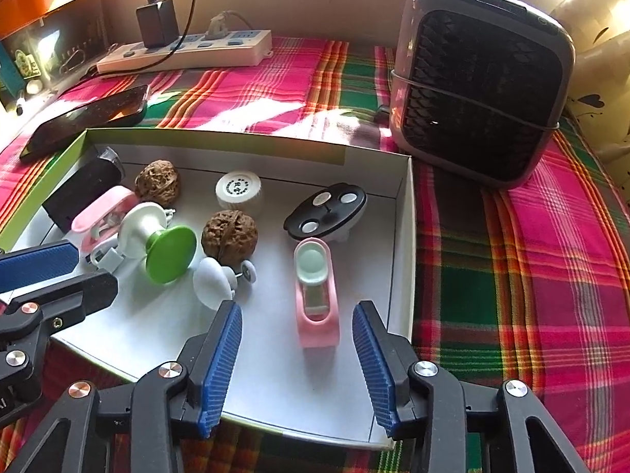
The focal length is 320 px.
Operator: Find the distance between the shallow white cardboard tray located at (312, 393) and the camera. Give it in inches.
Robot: 4.9in
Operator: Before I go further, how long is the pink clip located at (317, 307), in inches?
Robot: 2.0in
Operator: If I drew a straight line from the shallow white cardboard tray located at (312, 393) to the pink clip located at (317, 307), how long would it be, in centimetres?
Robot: 3.9cm
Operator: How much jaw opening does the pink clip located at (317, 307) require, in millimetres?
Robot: 17mm
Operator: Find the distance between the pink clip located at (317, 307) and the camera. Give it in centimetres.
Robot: 13.0cm
